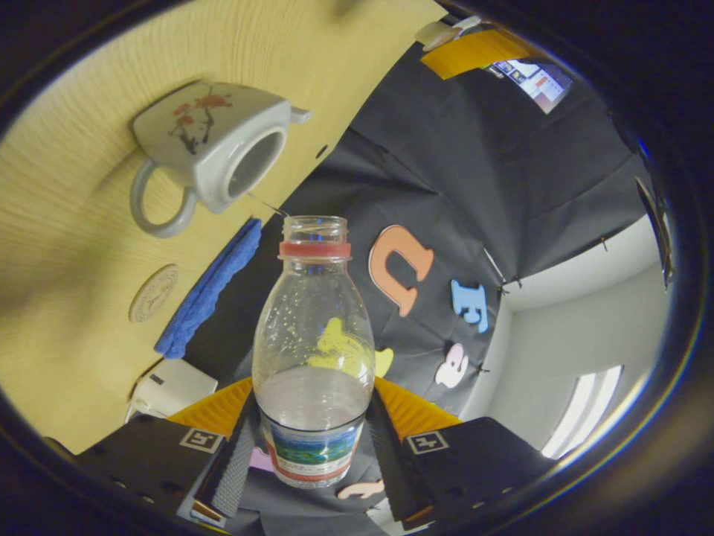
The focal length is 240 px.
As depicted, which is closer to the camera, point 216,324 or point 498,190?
point 216,324

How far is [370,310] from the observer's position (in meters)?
0.846

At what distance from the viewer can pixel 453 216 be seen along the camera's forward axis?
49.69 inches

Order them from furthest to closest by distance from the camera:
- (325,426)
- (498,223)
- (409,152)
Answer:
(498,223) → (409,152) → (325,426)

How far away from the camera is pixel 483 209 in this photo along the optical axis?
1.151m

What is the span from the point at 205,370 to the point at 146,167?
0.676 m

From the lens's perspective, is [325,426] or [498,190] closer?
[325,426]

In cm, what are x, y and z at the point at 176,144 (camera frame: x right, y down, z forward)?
(-5.9, -5.0, 5.4)

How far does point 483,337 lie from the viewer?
1.262 meters

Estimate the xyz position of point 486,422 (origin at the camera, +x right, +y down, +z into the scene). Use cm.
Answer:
(5.8, 6.9, 6.7)

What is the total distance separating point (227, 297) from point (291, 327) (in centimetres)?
62.5

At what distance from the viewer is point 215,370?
0.530 m

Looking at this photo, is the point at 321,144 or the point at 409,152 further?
the point at 409,152

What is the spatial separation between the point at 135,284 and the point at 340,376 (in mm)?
234

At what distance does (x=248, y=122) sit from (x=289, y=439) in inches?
6.03

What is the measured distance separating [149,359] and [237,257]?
0.315 meters

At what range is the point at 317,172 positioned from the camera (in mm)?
858

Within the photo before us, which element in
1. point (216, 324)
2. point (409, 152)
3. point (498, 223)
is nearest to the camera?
point (216, 324)

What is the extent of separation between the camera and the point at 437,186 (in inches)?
43.21

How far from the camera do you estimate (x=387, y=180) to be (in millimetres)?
1036

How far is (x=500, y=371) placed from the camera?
2287mm

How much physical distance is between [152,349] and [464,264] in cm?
138.2

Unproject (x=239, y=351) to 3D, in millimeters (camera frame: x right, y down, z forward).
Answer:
(-324, 270, 581)
